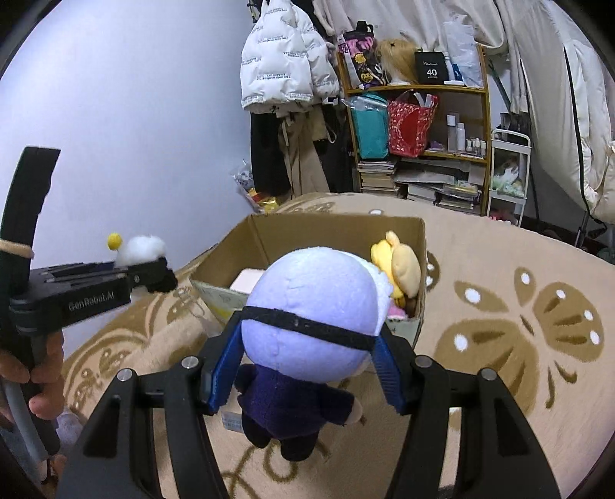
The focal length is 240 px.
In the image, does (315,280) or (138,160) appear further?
(138,160)

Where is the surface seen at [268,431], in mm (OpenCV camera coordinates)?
(-17, 77, 82)

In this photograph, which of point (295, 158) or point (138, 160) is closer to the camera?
point (138, 160)

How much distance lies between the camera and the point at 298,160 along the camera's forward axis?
1180 millimetres

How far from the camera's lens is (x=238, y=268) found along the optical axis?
328 millimetres

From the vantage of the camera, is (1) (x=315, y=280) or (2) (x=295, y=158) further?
(2) (x=295, y=158)

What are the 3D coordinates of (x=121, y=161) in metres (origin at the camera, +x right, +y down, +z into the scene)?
(-0.861, -0.432, 0.792)

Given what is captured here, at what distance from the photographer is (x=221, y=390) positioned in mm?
68

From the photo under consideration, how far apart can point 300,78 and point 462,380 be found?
1.03 meters

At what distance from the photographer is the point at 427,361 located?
2.76 inches

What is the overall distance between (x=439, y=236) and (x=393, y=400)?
1.333ft

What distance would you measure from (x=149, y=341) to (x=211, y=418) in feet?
0.59

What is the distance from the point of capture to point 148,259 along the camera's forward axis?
172mm

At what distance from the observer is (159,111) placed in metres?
0.84

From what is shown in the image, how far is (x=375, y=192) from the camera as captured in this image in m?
1.17

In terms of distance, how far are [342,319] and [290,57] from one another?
3.430 ft

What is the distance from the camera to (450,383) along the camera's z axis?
6.2 centimetres

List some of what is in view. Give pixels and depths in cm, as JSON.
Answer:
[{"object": "carton", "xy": [338, 230], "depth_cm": 30.2}, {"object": "lavender-headed doll", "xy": [311, 326], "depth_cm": 8.6}]
